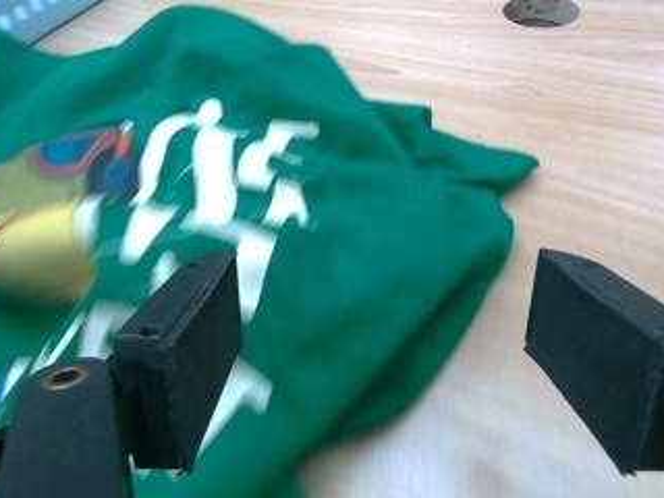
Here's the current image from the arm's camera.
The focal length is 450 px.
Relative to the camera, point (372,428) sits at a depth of 14cm.
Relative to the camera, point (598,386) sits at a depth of 7cm.
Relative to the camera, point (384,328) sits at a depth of 16cm.
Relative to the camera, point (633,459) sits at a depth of 7cm.
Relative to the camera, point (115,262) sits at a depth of 18cm.
